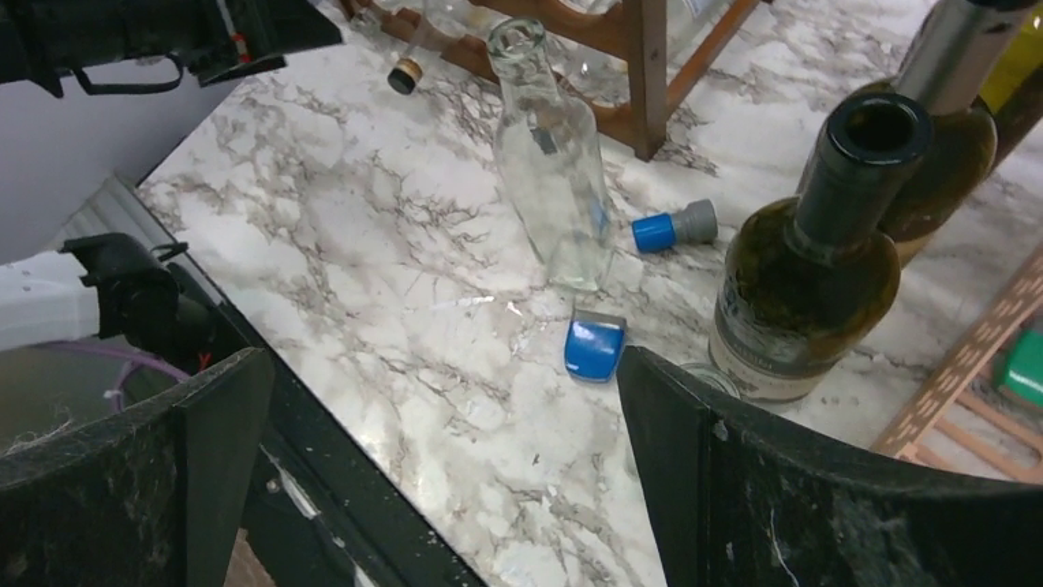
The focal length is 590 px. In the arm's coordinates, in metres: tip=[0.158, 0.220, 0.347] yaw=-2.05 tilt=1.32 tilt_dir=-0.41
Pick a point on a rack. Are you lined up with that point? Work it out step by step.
Rack: at (623, 32)
Where the gripper would land if lowered straight down: (593, 490)
Gap right in the image ≈ 0.067 m
Gap up in the image ≈ 0.293 m
Image right, in the arm's axes = (cos(yaw), sin(yaw)) = (cos(-2.05), sin(-2.05)) = (-0.461, -0.887)
Image up, in the arm's axes = (-sin(yaw), cos(yaw)) = (0.887, -0.461)
Move = gap right * image right + gap up * image up = 0.067 * (-0.461, -0.887) + 0.293 * (0.887, -0.461) = (0.229, -0.195) m
Target = tip + move = (0.158, 0.220) + (0.229, -0.195) = (0.387, 0.025) m
Distance to move = sqrt(0.229^2 + (-0.195)^2) = 0.301 m
Lined up (within 0.02 m)? 0.301 >= 0.02, so no
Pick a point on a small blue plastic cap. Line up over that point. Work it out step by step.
Small blue plastic cap: at (654, 236)
Where the gripper would land if lowered straight down: (593, 490)
Gap right in the image ≈ 0.071 m
Gap up in the image ≈ 0.190 m
Image right, in the arm's axes = (cos(yaw), sin(yaw)) = (cos(-2.05), sin(-2.05)) = (-0.461, -0.887)
Image up, in the arm's axes = (-sin(yaw), cos(yaw)) = (0.887, -0.461)
Move = gap right * image right + gap up * image up = 0.071 * (-0.461, -0.887) + 0.190 * (0.887, -0.461) = (0.136, -0.151) m
Target = tip + move = (0.158, 0.220) + (0.136, -0.151) = (0.294, 0.069) m
Distance to move = sqrt(0.136^2 + (-0.151)^2) = 0.203 m
Already lined up (within 0.02 m)? 0.203 >= 0.02, so no
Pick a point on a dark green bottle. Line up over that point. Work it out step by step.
Dark green bottle: at (807, 291)
Where the gripper would land if lowered straight down: (593, 490)
Gap right in the image ≈ 0.121 m
Gap up in the image ≈ 0.058 m
Image right, in the arm's axes = (cos(yaw), sin(yaw)) = (cos(-2.05), sin(-2.05)) = (-0.461, -0.887)
Image up, in the arm's axes = (-sin(yaw), cos(yaw)) = (0.887, -0.461)
Move = gap right * image right + gap up * image up = 0.121 * (-0.461, -0.887) + 0.058 * (0.887, -0.461) = (-0.004, -0.134) m
Target = tip + move = (0.158, 0.220) + (-0.004, -0.134) = (0.154, 0.086) m
Distance to move = sqrt((-0.004)^2 + (-0.134)^2) = 0.134 m
Already lined up (within 0.02 m)? 0.134 >= 0.02, so no
